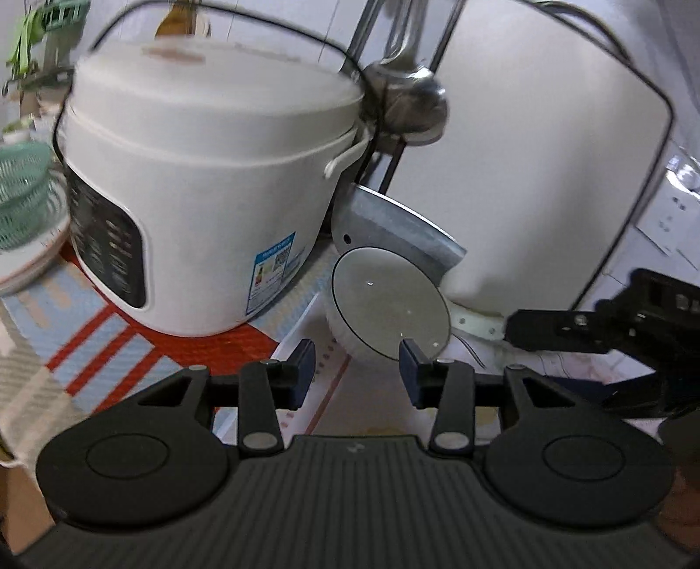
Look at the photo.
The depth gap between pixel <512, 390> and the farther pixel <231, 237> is 104 millimetres.
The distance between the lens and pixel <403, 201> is 339 millimetres.
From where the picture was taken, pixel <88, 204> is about 154 millimetres away.
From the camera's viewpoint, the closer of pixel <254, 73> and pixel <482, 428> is pixel <254, 73>.
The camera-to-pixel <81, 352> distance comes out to 194 millimetres.
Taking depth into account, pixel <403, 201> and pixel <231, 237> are 208 millimetres apart.
